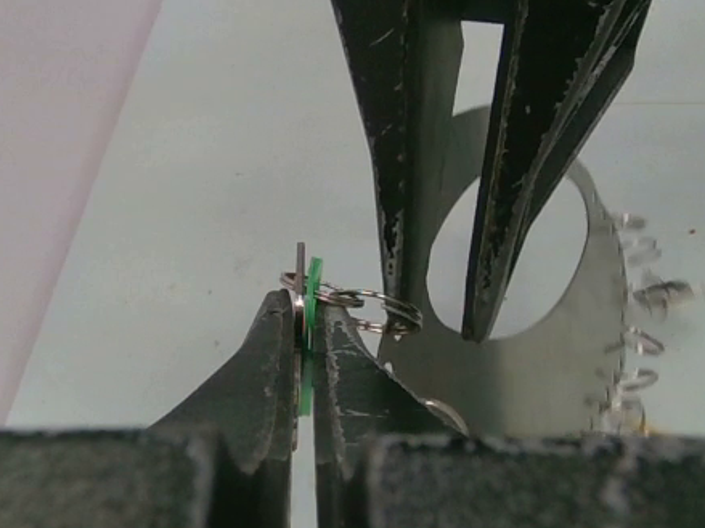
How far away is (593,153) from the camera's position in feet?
1.312

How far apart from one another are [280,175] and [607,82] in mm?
413

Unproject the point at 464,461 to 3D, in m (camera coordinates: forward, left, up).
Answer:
(0.035, -0.005, -0.010)

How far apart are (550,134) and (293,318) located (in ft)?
0.184

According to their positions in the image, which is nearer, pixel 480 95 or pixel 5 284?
pixel 480 95

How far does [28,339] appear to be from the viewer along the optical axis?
70.6cm

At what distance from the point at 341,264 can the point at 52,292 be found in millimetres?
385

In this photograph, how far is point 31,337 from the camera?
0.709 metres

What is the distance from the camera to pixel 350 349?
10.8 centimetres

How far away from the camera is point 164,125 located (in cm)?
68.4

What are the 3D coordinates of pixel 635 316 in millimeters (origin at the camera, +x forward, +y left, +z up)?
(360, -143, -26)

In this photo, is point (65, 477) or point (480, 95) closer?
point (65, 477)

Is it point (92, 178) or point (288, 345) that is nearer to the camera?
point (288, 345)

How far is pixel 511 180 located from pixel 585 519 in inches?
3.98

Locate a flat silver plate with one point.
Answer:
(580, 365)

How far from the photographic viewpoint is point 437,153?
15.4 centimetres

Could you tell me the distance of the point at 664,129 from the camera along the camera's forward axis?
0.380m

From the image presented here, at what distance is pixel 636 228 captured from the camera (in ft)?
1.222

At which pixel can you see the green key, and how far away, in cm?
[312, 289], 14.1 cm
